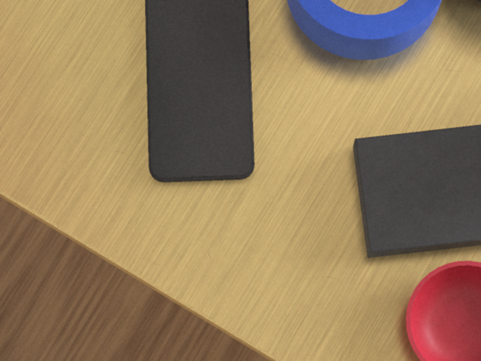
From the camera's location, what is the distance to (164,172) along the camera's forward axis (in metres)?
0.947

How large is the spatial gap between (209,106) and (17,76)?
0.446 ft

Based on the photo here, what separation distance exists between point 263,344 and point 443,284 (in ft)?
0.412

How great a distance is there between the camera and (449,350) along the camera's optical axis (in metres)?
0.925

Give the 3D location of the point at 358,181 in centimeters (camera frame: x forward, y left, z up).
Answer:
(94.6, -8.0, -0.1)

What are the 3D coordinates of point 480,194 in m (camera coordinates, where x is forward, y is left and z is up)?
(0.924, -0.159, -0.009)

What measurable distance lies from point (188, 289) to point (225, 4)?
199 millimetres

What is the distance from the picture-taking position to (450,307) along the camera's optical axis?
931 mm

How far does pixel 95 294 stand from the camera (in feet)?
5.213

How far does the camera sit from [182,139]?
3.122 feet

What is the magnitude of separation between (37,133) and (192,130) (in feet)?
0.352

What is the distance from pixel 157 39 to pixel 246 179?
0.115 metres

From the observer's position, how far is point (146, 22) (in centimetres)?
96.9

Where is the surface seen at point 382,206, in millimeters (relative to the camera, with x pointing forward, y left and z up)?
(924, -94, -17)

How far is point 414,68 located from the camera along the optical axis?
0.968 meters

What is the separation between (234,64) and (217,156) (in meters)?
0.066

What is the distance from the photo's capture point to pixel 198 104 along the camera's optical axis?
37.65 inches

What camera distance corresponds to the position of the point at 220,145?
0.951 m
